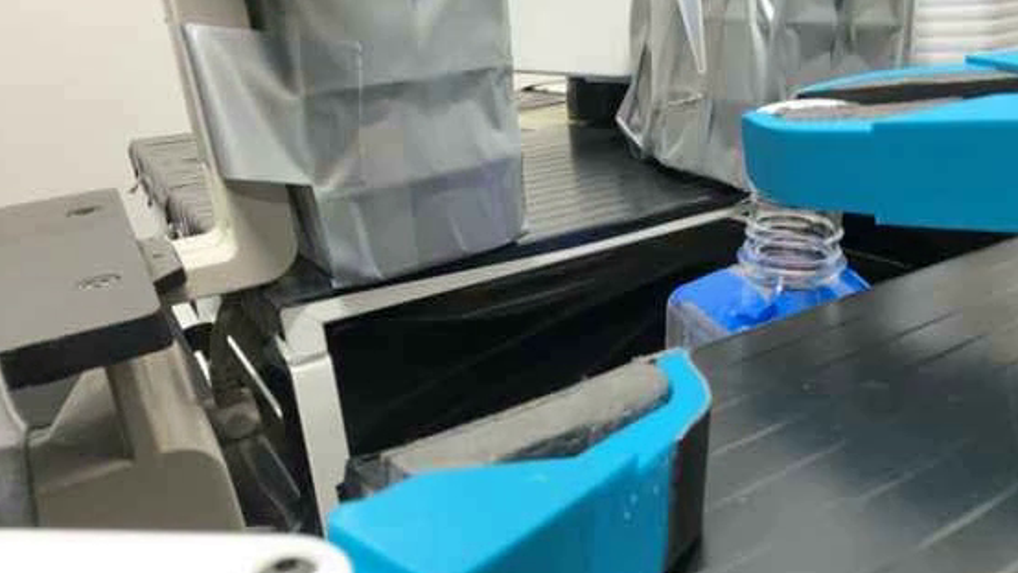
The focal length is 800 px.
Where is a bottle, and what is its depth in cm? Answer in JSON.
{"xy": [790, 271], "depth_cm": 29.7}
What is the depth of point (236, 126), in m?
0.275
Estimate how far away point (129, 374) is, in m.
0.260
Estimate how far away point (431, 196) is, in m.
0.311
